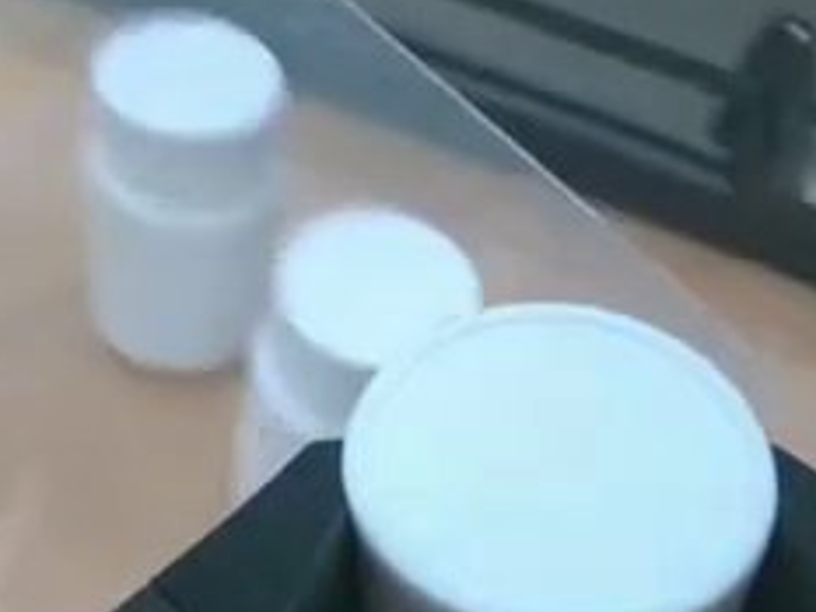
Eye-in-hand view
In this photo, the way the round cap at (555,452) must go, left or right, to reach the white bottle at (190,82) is left.
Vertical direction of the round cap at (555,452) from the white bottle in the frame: down
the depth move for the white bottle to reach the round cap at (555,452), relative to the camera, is closer
